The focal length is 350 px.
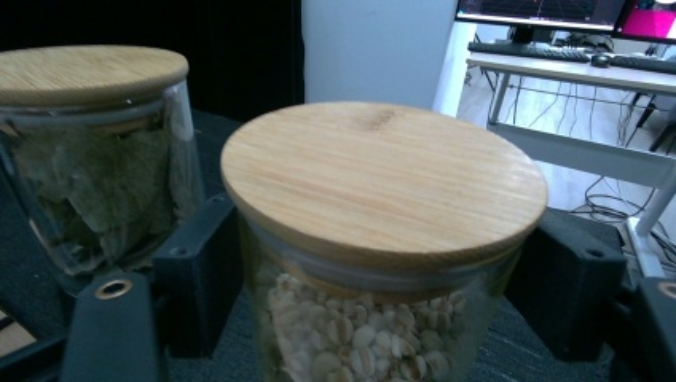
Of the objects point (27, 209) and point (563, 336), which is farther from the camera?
point (27, 209)

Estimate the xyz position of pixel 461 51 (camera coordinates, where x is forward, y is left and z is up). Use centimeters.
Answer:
(182.9, -66.4, 74.5)

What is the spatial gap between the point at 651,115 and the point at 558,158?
193.9 cm

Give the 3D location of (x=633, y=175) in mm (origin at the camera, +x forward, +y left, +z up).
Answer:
(1513, -1311, 70)

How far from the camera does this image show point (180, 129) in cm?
13.1

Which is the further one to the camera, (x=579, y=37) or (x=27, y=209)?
(x=579, y=37)

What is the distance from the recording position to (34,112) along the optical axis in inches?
3.81

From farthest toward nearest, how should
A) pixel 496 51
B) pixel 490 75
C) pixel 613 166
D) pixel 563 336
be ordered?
pixel 490 75 → pixel 613 166 → pixel 496 51 → pixel 563 336

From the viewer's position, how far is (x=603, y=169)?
1.56 m

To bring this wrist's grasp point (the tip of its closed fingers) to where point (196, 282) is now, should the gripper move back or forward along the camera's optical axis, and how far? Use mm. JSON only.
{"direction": "back", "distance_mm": 46}

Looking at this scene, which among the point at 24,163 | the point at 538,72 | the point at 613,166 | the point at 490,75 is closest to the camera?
the point at 24,163

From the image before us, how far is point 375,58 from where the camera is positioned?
1.67 m

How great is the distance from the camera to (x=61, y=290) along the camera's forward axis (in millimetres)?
142

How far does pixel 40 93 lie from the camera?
9.4cm

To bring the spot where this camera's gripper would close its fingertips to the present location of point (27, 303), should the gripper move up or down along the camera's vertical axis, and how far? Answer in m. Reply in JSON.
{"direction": "down", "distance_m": 0.036}

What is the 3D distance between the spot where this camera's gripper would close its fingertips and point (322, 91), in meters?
1.83

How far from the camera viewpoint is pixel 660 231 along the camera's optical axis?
169.8 cm

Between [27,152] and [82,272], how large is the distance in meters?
0.06

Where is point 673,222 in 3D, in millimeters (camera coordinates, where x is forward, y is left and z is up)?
(1810, -1773, -160)

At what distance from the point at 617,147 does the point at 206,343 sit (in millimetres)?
1911

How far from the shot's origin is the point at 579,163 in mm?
1592

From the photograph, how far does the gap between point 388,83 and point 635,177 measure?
117.9 centimetres

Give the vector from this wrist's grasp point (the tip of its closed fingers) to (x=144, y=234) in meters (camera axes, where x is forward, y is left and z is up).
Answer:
(0.020, 0.083, -0.008)

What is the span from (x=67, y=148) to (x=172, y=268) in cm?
6.9

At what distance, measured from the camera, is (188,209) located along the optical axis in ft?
0.45

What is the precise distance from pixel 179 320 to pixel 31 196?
9.0 cm
